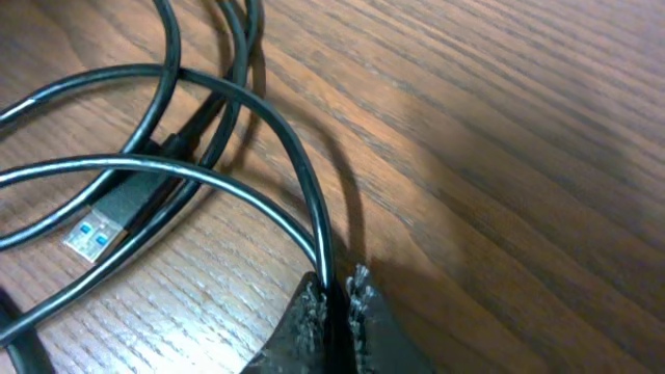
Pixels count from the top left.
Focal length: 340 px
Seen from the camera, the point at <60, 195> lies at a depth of 112 millimeters.
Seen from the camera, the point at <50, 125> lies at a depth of 120 millimeters.
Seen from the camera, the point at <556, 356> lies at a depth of 94 millimeters.
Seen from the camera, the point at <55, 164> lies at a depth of 100 millimeters.
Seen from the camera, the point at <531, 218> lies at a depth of 106 millimeters.
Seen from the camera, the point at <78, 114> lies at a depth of 121 millimeters.
